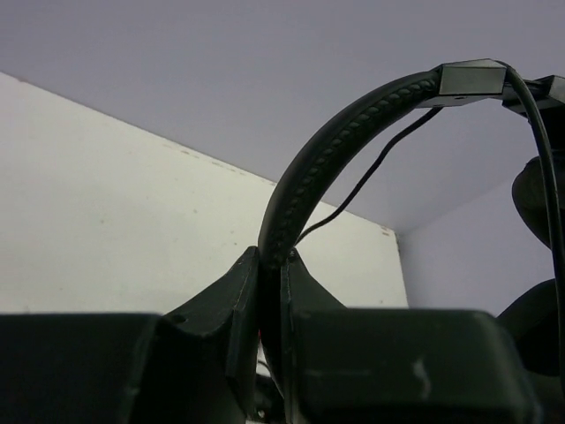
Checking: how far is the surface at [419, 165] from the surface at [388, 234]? Approx. 28.3 centimetres
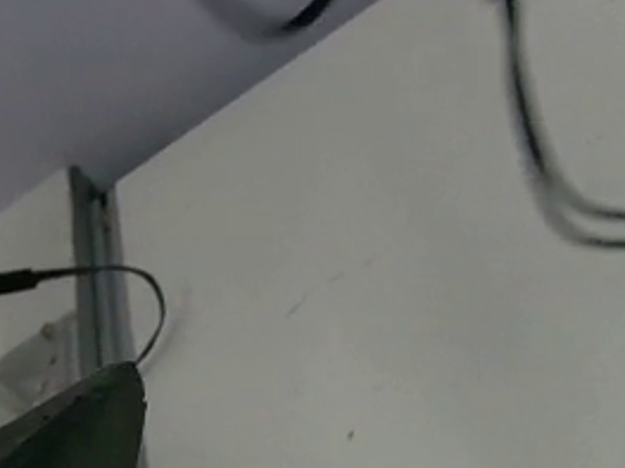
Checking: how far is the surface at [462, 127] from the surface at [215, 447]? Approx. 24.6 centimetres
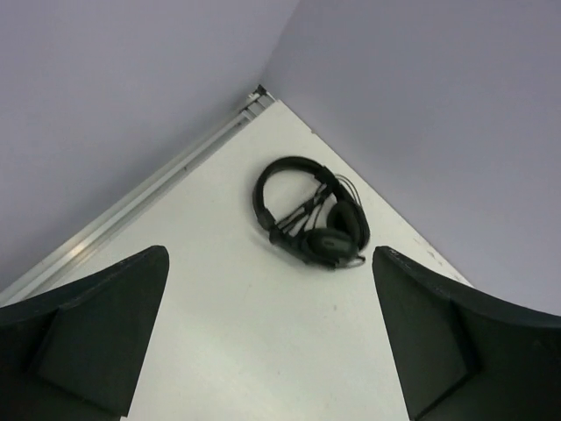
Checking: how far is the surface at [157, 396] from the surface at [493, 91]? Approx. 56.0 centimetres
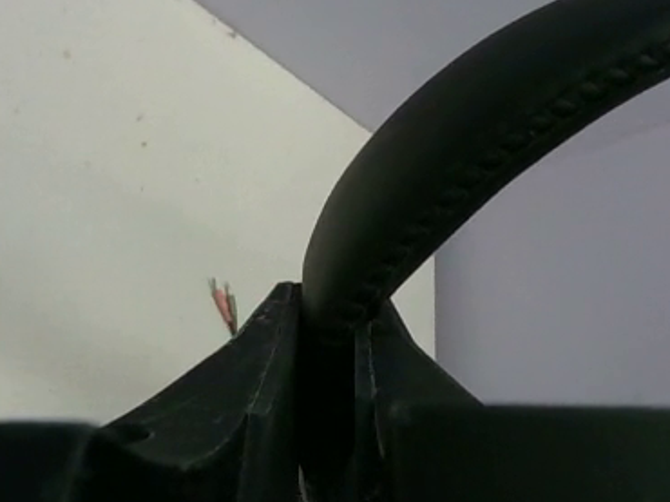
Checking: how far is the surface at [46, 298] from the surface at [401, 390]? Approx. 53.0 centimetres
